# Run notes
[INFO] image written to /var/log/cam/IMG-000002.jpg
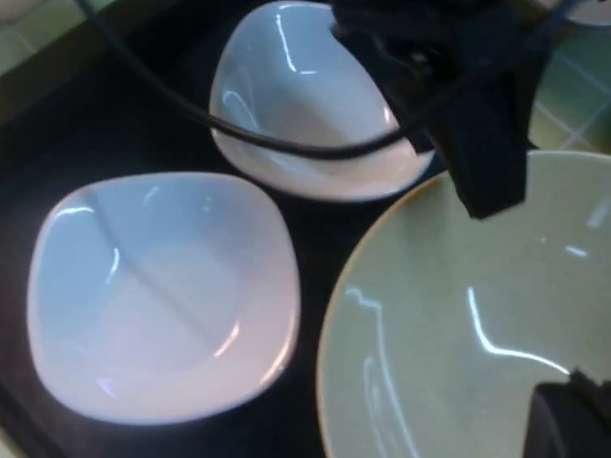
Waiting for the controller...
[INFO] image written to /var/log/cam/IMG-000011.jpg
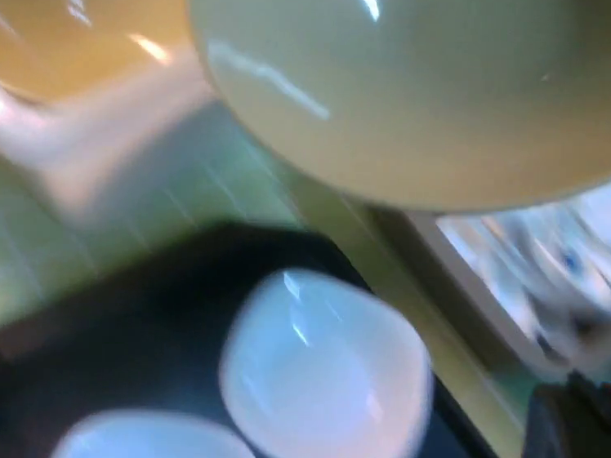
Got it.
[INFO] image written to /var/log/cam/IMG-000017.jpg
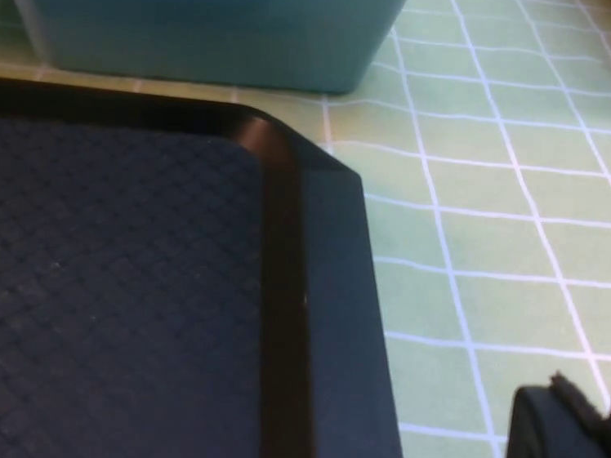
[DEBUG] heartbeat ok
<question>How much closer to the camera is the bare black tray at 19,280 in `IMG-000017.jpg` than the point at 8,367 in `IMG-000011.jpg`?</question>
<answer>17.8 centimetres</answer>
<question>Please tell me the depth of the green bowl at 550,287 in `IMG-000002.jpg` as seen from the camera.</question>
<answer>about 36.7 centimetres</answer>
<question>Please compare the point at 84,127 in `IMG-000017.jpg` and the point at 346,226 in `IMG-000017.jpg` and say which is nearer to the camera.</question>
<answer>the point at 346,226 in `IMG-000017.jpg`</answer>
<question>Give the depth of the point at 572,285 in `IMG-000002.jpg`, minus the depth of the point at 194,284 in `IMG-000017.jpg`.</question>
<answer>7.9 centimetres</answer>
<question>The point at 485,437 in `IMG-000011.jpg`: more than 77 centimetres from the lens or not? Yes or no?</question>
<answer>no</answer>
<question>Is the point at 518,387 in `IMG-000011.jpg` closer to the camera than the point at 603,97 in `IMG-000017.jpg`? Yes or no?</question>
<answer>no</answer>
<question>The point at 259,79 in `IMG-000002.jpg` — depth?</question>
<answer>about 43.8 centimetres</answer>
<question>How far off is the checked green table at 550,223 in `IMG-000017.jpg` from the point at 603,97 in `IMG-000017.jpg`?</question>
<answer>about 12.9 centimetres</answer>
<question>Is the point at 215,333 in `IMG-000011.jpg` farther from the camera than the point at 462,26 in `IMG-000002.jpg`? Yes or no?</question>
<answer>yes</answer>
